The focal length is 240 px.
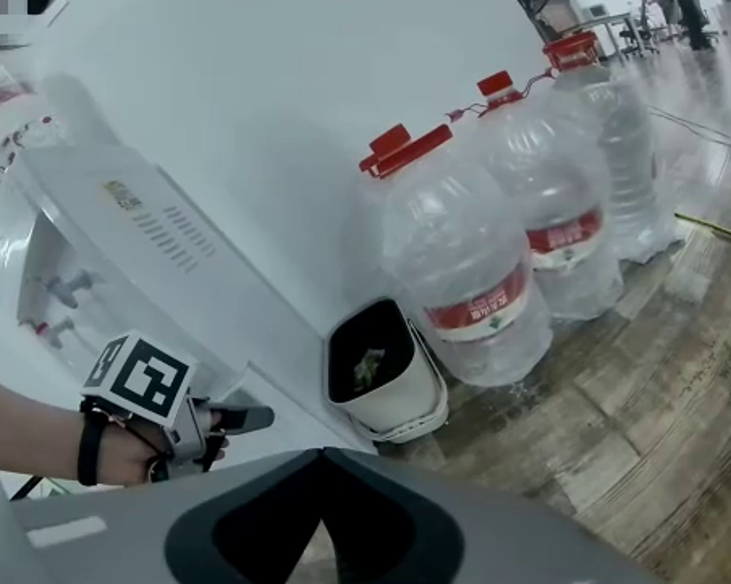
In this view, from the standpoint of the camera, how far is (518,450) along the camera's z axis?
36.4cm

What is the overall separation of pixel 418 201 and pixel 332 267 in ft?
0.935

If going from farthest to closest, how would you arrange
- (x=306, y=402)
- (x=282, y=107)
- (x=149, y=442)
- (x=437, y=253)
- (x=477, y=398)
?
1. (x=477, y=398)
2. (x=282, y=107)
3. (x=306, y=402)
4. (x=437, y=253)
5. (x=149, y=442)

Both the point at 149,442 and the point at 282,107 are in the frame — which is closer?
the point at 149,442

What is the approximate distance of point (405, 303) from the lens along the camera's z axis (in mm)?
458

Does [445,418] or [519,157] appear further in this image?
[445,418]

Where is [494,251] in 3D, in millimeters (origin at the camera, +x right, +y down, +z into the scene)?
(189, -62, 351)

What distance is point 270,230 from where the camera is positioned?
50.6cm

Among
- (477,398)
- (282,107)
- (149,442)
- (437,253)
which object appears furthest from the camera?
(477,398)

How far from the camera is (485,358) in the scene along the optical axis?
1.496 ft

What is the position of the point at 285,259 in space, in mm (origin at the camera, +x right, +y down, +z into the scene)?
(-179, -77, 537)

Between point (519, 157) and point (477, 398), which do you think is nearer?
point (519, 157)

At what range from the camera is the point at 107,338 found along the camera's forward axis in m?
0.246

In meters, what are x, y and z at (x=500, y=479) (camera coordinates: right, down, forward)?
(0.255, 0.319, 0.339)

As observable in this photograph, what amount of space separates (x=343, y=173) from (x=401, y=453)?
61.6cm

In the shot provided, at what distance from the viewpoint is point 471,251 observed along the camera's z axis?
342mm

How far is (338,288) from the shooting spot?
1.942 ft

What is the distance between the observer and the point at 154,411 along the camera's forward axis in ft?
0.432

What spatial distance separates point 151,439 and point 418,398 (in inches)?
15.87

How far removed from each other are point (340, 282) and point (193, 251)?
330 mm

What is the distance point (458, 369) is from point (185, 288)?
53.7 centimetres

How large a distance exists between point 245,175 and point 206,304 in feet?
0.991

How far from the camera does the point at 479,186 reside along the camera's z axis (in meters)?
0.341
